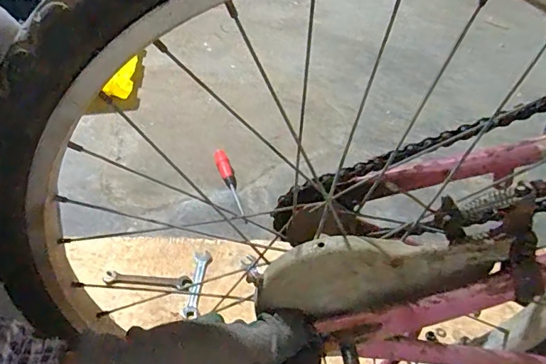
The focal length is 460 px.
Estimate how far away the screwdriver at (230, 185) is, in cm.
104.1
